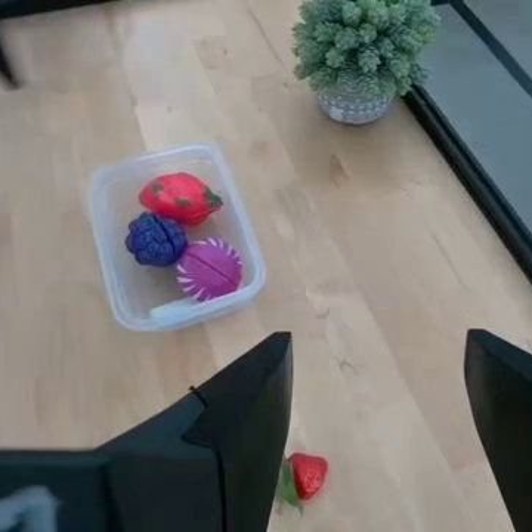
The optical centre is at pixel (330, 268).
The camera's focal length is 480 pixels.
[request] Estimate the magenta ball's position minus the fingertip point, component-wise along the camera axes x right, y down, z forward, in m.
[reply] (-0.112, -0.022, 0.285)
